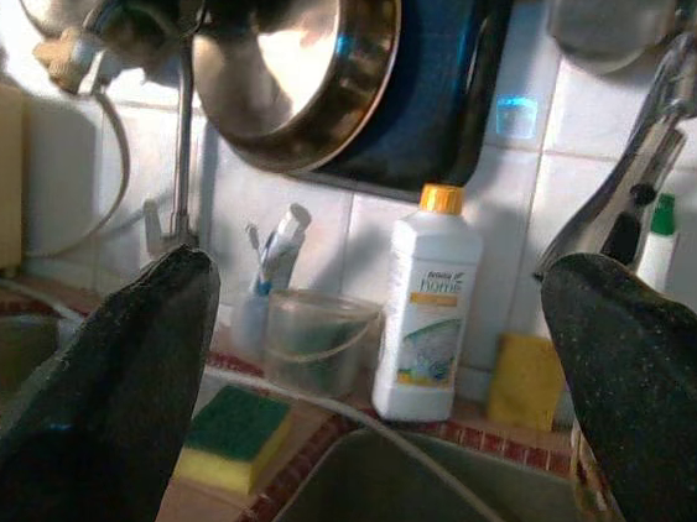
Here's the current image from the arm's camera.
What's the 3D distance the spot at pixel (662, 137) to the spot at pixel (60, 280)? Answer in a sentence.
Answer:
That's roughly 30.3 in.
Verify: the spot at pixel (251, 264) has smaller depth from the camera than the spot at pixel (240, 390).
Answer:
no
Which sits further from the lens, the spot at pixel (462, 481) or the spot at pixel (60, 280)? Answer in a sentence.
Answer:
The spot at pixel (60, 280) is more distant.
